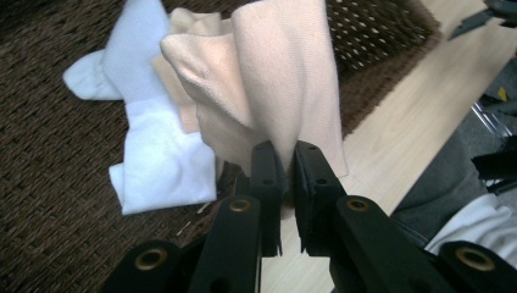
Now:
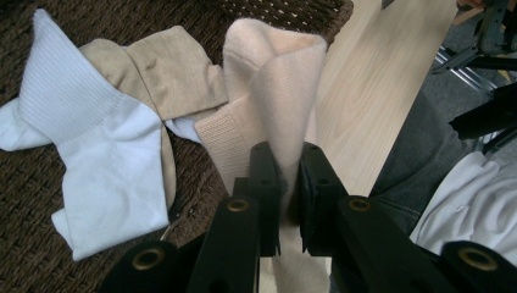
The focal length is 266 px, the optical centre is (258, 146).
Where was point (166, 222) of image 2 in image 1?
[213, 197]
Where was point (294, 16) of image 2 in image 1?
[375, 32]
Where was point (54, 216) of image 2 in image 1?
[111, 169]
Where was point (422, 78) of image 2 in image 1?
[463, 114]
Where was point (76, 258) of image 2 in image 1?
[125, 212]
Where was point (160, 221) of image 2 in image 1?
[208, 195]
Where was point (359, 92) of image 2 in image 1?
[403, 114]
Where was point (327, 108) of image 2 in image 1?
[372, 122]
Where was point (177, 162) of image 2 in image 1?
hidden
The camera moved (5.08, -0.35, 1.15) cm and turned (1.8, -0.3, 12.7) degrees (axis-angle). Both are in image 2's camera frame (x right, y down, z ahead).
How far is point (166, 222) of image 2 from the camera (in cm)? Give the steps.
In image 1: (213, 197)
Lens distortion: small
With the camera's turn undone = (213, 197) rotated by (-1.8, 0.3, -12.7) degrees = (227, 214)
Parallax in x = 227 - 166 = 61 px
Pixels from centre = 227 - 258 = -31 px
Depth = (focal length × move right - pixels from centre × move ahead) / parallax = (266 × 5.08 - (-31) × 1.15) / 61 = (1351.28 - (-35.65)) / 61 = 1386.93 / 61 = 22.7 cm
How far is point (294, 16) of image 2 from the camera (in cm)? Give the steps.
In image 1: (375, 32)
Lens distortion: small
With the camera's turn undone = (375, 32) rotated by (-1.8, 0.3, -12.7) degrees = (348, 19)
Parallax in x = 348 - 294 = 54 px
Pixels from centre = 348 - 258 = 90 px
Depth = (focal length × move right - pixels from centre × move ahead) / parallax = (266 × 5.08 - 90 × 1.15) / 54 = (1351.28 - 103.5) / 54 = 1247.78 / 54 = 23.1 cm
